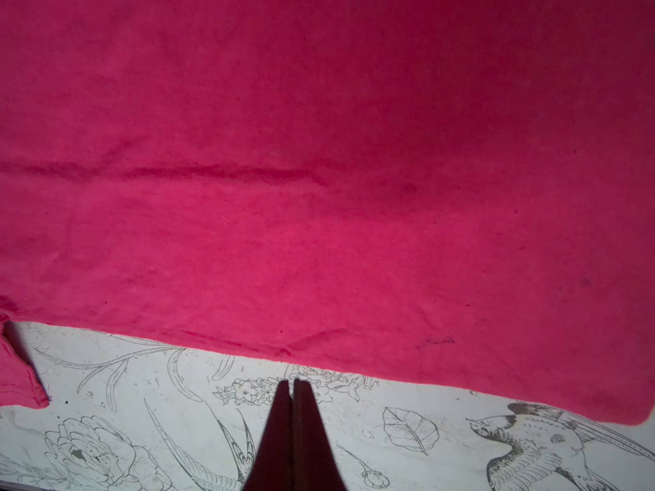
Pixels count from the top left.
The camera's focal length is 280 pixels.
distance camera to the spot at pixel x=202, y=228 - 14.5 cm
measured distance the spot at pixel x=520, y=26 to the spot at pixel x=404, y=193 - 6.8 cm
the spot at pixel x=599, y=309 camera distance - 15.2 cm
